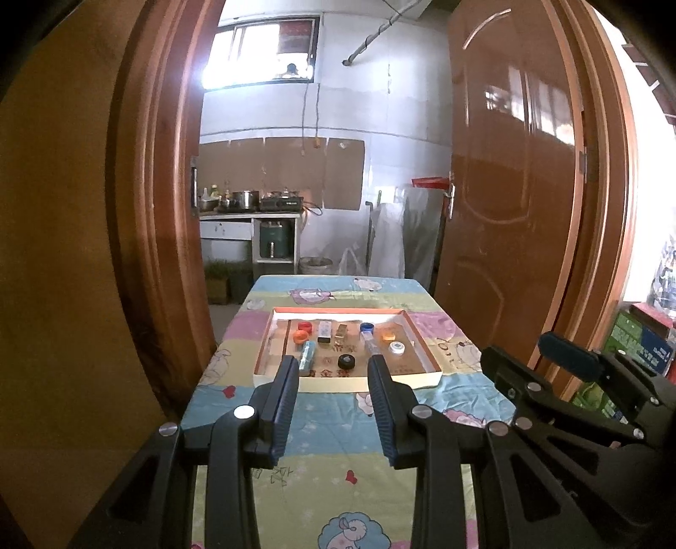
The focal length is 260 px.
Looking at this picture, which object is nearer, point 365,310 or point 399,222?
point 365,310

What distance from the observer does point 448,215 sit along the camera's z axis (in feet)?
3.922

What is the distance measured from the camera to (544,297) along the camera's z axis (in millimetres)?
539

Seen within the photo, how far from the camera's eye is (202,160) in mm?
1969

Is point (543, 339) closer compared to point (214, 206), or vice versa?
point (543, 339)

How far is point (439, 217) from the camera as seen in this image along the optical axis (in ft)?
5.115

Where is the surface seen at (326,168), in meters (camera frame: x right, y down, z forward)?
(-0.075, -1.118, 2.106)

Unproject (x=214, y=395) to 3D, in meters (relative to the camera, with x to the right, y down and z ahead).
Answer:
(-0.184, 0.153, 0.345)

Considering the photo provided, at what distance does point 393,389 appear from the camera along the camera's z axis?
9.2 centimetres

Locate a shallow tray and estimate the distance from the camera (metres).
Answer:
(424,352), 0.455 metres

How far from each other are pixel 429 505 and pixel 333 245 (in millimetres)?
2359

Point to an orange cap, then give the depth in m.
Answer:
(300, 336), 0.486 m

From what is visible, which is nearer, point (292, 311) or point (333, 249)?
point (292, 311)

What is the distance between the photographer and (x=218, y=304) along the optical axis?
2004 mm

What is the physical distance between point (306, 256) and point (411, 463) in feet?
7.687

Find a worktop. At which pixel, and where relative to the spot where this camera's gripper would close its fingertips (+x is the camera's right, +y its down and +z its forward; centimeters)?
[330, 427], offset (-0.7, 14.3, 18.8)

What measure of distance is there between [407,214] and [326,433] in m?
2.011

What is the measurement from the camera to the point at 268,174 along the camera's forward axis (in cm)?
208.5

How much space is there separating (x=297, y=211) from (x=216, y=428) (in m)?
1.823

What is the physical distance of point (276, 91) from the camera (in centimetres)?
178.5
